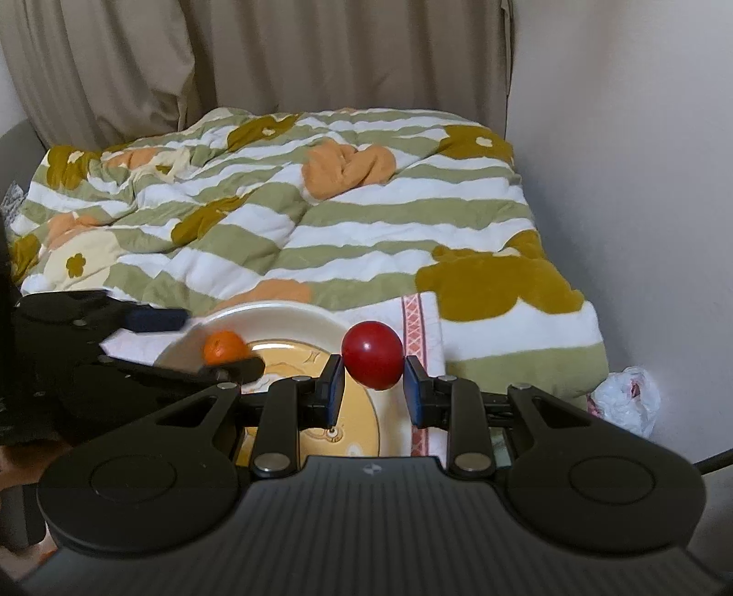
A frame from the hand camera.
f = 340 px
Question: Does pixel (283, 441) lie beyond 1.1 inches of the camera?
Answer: yes

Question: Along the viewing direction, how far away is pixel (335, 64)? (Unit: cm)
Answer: 105.5

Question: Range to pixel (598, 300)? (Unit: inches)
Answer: 25.1

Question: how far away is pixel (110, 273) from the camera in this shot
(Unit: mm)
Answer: 611

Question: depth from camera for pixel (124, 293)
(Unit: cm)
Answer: 55.4

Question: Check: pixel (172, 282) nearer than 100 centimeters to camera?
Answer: yes

